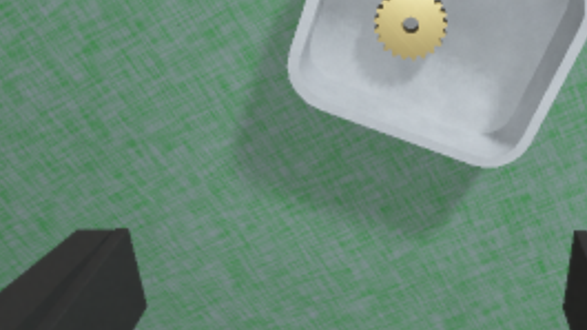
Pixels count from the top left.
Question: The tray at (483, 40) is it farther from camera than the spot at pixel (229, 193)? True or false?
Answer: False

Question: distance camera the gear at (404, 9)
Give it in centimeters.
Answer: 34.1 cm

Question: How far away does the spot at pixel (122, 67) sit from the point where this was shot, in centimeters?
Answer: 41.6 cm

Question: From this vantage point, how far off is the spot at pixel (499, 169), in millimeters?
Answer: 394 mm

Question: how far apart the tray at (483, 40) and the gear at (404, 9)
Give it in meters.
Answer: 0.058 m

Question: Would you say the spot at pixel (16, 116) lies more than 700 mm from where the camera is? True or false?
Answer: False

